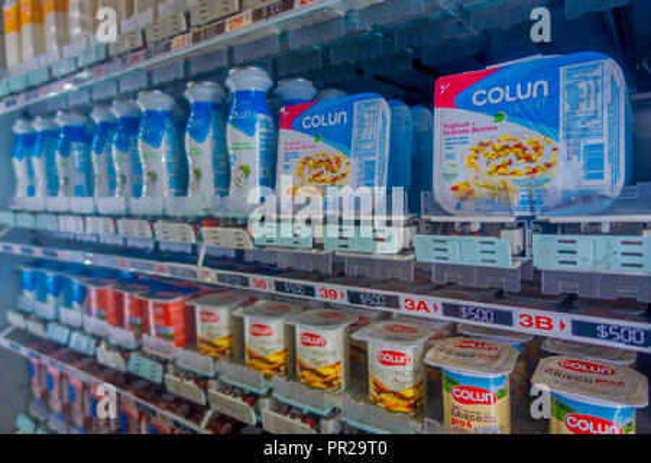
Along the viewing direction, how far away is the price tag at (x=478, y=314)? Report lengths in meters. 0.408
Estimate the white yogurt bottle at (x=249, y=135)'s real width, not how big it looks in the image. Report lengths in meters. 0.045
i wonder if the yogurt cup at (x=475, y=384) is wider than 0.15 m Nope
